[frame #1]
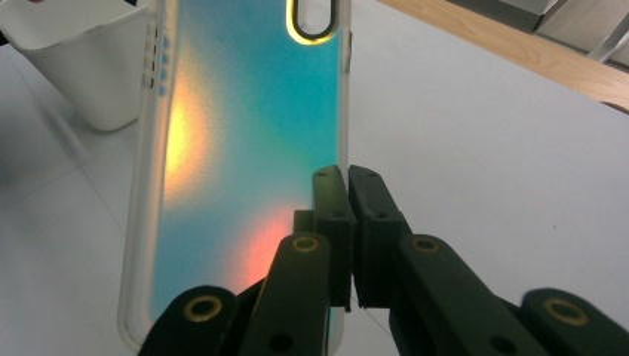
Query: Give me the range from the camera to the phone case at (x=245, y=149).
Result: Approximately 10.0 cm.
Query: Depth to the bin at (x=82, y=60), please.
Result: 24.2 cm, roughly.
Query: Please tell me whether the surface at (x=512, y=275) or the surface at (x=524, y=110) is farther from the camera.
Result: The surface at (x=524, y=110) is further.
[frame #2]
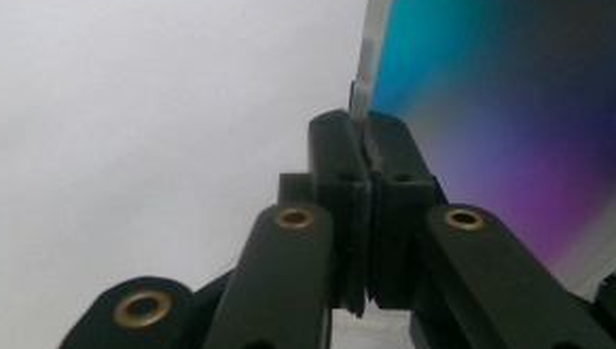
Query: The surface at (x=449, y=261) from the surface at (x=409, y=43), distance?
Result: Just about 6.1 cm.
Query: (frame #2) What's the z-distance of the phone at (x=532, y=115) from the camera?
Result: 12.6 cm from the camera.
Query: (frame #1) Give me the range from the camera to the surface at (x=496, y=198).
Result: The camera is 25.1 cm from the surface at (x=496, y=198).
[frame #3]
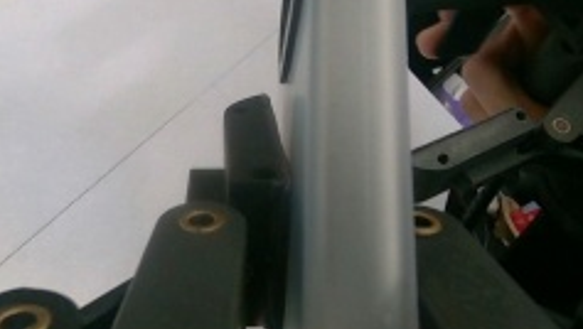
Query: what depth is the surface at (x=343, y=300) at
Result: That's 6.5 cm.
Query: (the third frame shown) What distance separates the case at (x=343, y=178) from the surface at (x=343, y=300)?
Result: Around 1.5 cm, point to point.
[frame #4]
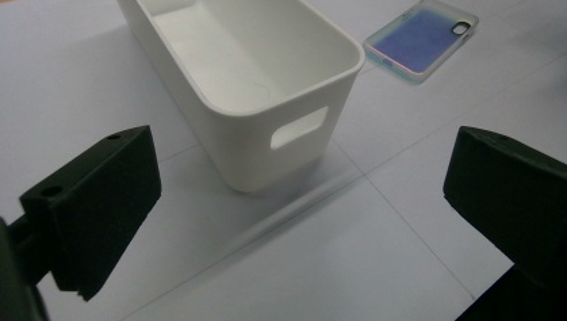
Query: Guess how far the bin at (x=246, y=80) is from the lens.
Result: I'd say 28.2 cm.
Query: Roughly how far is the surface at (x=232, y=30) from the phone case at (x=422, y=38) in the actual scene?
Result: That's roughly 21.7 cm.
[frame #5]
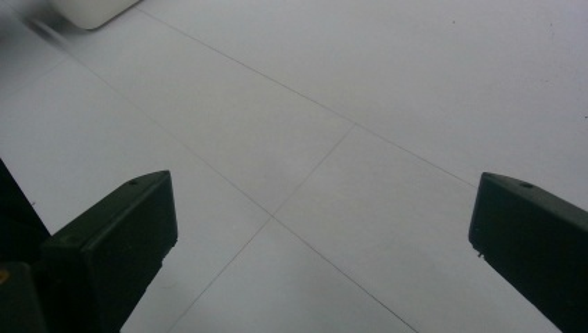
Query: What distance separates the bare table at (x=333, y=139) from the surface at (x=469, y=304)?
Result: Close to 12.9 cm.
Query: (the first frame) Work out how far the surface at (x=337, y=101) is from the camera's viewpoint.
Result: Maybe 10.1 cm.
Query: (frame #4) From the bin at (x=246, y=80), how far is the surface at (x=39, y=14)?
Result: I get 25.7 cm.
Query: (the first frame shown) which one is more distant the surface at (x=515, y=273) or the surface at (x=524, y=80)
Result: It would be the surface at (x=524, y=80).
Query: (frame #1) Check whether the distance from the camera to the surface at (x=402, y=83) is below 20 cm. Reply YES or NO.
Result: NO.
